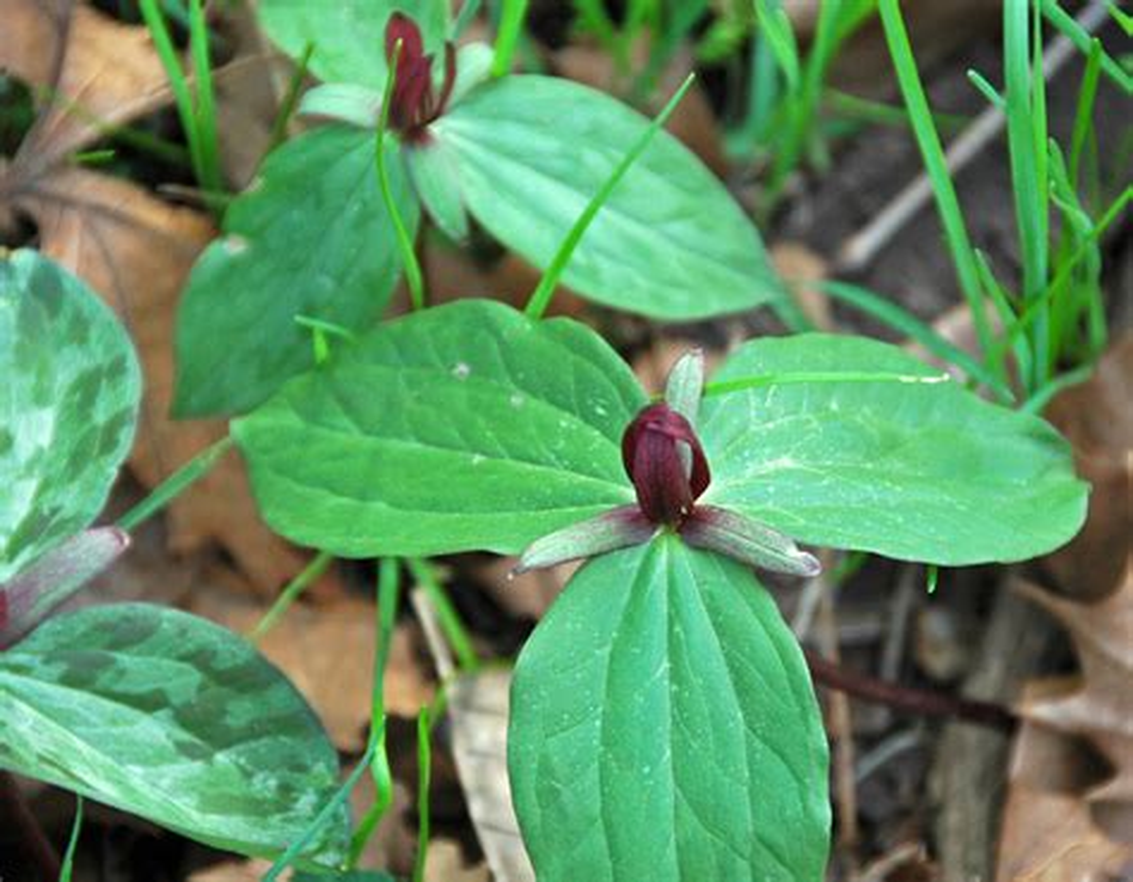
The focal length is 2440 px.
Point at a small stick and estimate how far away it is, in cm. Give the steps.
Pixel: (909, 696)
Opposite edges: (806, 663), (1014, 725)
Size in the image = √((1014 - 806)² + (725 - 663)²) = 217 px
Real size ≈ 5.3 cm
Depth = focal length · real size / size in the image = 2440 · 5.3 / 217 = 59.6 cm
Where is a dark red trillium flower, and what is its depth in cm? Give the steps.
Pixel: (670, 495)
Opposite edges: (531, 543), (816, 560)
Size in the image = √((816 - 531)² + (560 - 543)²) = 286 px
Real size ≈ 5.8 cm
Depth = focal length · real size / size in the image = 2440 · 5.8 / 286 = 49.5 cm
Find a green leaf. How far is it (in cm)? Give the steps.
Pixel: (445, 436)
Opposite edges: (254, 469), (641, 397)
Size in the image = √((641 - 254)² + (469 - 397)²) = 394 px
Real size ≈ 8.4 cm
Depth = focal length · real size / size in the image = 2440 · 8.4 / 394 = 52.0 cm
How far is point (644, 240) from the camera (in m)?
0.581
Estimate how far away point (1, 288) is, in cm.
53.4
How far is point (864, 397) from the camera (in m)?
0.528
